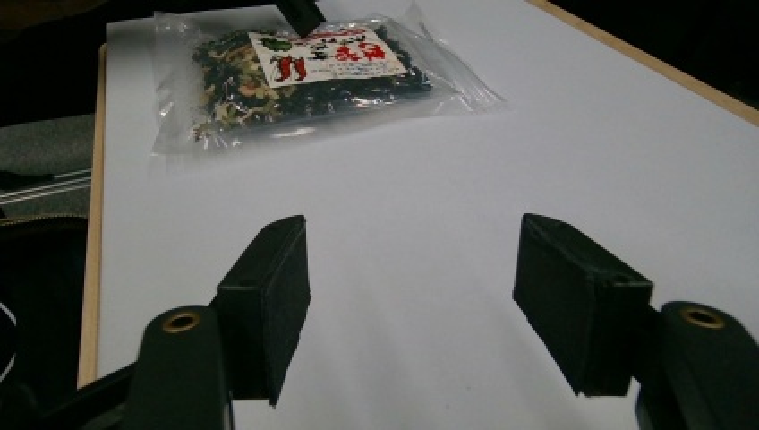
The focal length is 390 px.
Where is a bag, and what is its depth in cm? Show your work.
Pixel: (314, 61)
Opposite edges: (156, 84), (475, 75)
Apparent size = √((475 - 156)² + (84 - 75)²) = 319 px
Physical size ≈ 28.2 cm
Distance from the camera = focal length · physical size / apparent size = 390 · 28.2 / 319 = 34.5 cm
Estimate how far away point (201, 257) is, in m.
0.221
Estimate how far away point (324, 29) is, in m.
0.383
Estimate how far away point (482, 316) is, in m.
0.202
